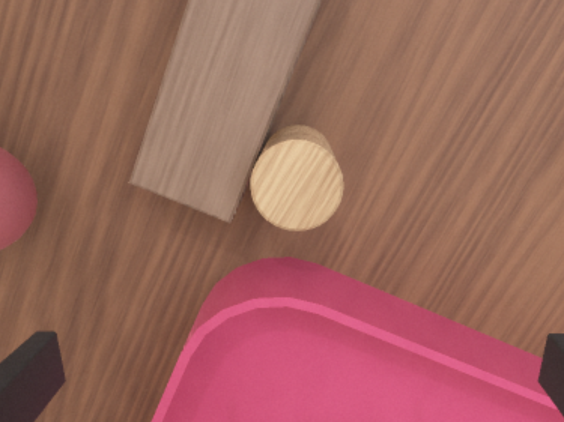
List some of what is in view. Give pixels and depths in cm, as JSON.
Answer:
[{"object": "block", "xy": [229, 74], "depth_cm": 20.7}, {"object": "bin", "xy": [355, 421], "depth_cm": 30.4}, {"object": "cylinder", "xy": [297, 179], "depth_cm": 19.8}]

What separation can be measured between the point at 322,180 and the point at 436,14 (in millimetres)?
115

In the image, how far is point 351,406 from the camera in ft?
0.989

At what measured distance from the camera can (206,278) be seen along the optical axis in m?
0.285

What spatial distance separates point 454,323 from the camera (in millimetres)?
283

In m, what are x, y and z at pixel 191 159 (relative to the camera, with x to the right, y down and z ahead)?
(-0.039, -0.022, 0.217)

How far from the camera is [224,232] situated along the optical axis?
277 millimetres

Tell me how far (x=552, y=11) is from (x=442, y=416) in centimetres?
24.7

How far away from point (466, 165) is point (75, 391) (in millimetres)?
274

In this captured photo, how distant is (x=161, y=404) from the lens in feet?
0.804

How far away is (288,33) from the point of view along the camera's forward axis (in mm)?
202

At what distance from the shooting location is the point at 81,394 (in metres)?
0.309

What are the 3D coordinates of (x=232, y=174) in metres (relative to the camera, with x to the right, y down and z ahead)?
(-0.022, -0.016, 0.218)

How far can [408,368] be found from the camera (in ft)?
0.961
